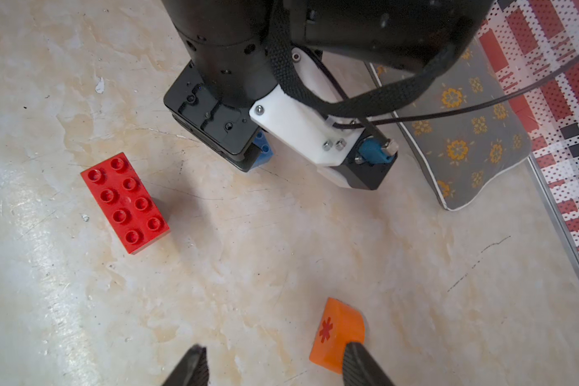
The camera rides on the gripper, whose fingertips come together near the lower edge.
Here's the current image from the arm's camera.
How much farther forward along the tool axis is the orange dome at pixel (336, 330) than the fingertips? Approx. 13.3 centimetres.
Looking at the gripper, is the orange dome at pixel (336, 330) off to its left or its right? Right.
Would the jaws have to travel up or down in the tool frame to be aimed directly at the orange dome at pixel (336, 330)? Down.
